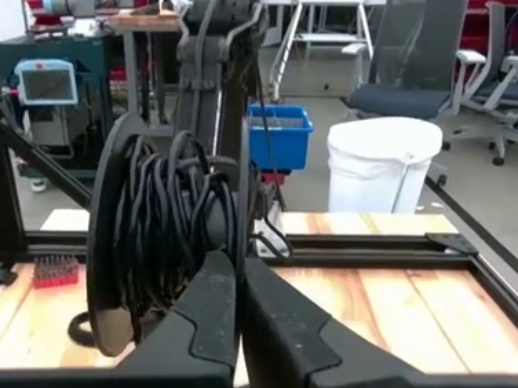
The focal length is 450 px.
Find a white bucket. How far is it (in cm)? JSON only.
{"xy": [383, 149], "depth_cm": 167.5}
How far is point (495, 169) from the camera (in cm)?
293.7
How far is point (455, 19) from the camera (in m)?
2.512
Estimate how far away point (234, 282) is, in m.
0.089
